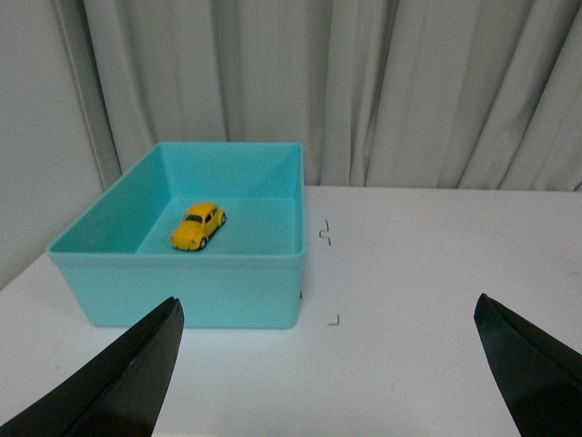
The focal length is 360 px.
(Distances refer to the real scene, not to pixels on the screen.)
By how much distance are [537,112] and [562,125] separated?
0.156 feet

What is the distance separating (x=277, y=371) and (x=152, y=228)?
31.1cm

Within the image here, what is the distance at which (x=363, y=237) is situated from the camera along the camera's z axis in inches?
23.14

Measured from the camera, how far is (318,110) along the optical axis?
0.598 meters

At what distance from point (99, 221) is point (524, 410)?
1.478ft

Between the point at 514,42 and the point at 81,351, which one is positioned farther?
the point at 514,42

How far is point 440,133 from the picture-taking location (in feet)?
1.952

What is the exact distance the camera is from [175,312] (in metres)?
0.095

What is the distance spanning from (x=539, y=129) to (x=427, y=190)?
0.208m

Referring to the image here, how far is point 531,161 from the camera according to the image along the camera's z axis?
61.8 cm

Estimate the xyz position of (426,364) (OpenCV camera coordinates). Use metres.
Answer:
(0.142, 0.147, 0.378)

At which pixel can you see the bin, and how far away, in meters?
(274, 295), 0.364 meters

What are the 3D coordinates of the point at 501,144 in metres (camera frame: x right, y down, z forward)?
(0.361, -0.136, 0.617)

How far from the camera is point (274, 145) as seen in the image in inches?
23.23

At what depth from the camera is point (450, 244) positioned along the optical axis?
576 millimetres

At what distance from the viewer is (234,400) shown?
1.117ft

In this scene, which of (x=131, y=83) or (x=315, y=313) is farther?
(x=131, y=83)

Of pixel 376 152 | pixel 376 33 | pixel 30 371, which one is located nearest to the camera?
pixel 30 371
